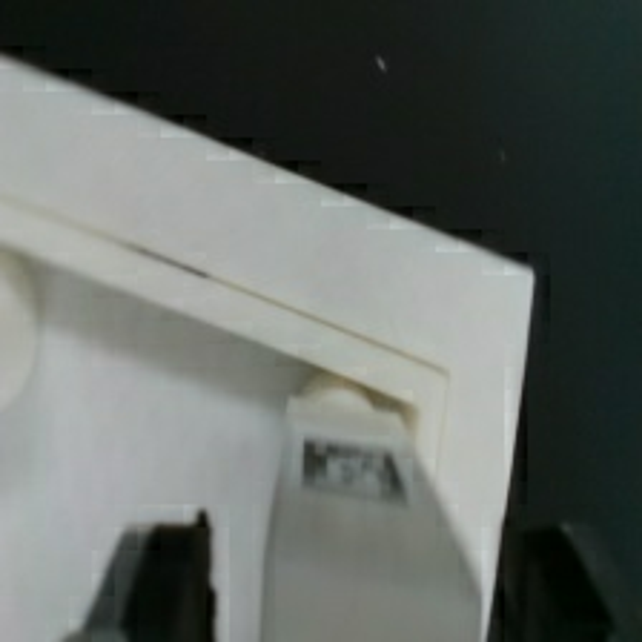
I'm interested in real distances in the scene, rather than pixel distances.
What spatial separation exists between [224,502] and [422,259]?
0.255 feet

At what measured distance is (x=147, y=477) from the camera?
0.146 meters

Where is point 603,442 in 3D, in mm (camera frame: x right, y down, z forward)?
(94, 24, 154)

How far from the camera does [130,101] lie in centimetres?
14.4

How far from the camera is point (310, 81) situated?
0.479ft

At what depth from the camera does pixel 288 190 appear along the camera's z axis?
117 millimetres

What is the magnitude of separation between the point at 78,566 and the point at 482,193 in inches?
5.82

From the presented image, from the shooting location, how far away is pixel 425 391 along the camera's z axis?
0.121 m

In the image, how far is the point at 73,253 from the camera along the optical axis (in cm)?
11.7

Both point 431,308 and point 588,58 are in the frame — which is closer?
point 431,308

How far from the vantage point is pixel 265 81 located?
0.477ft

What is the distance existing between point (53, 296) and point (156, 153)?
2.15 inches

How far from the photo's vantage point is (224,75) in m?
0.145

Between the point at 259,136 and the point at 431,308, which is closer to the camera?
the point at 431,308

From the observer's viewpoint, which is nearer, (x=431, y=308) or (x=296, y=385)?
(x=431, y=308)

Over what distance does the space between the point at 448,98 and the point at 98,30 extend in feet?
0.367

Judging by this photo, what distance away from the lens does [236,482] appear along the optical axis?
0.148 m

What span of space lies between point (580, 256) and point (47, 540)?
0.182m

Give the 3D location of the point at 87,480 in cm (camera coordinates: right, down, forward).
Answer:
(-7.6, 3.0, 14.5)

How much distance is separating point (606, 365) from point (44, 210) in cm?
17.2

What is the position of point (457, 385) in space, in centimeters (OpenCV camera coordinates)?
(3.5, 1.0, 12.1)
